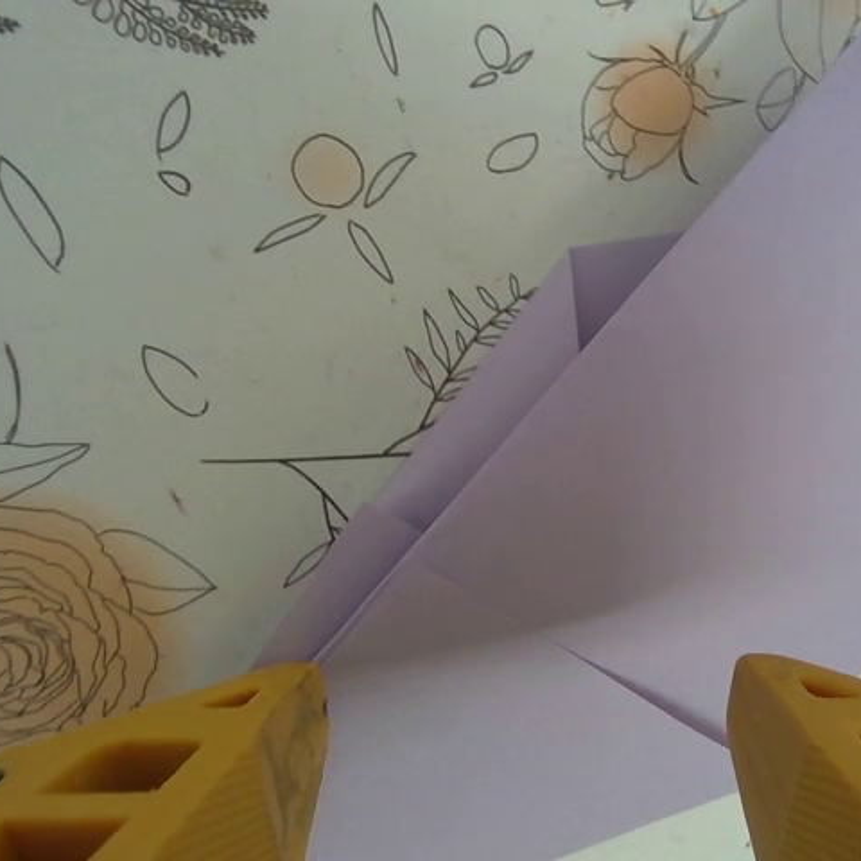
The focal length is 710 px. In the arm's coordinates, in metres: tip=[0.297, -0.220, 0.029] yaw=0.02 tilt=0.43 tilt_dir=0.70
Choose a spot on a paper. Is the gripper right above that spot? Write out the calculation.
Paper: pixel (790, 413)
Going straight down, the gripper lands at: (488, 636)
Error right in the picture ≈ 0.055 m
Error up in the picture ≈ 0.031 m
Picture right, in the arm's axes = (cos(yaw), sin(yaw)) = (cos(0.02), sin(0.02)) = (1.000, 0.020)
Picture up, in the arm's axes = (-sin(yaw), cos(yaw)) = (-0.020, 1.000)
Move = error right × picture right + error up × picture up = 0.055 × (1.000, 0.020) + 0.031 × (-0.020, 1.000) = (0.054, 0.032) m
New position = tip + move = (0.297, -0.220) + (0.054, 0.032) = (0.351, -0.188) m
Distance to move = √(0.054² + 0.032²) = 0.063 m
Lined up (within 0.02 m)? 0.063 ≥ 0.02, so no
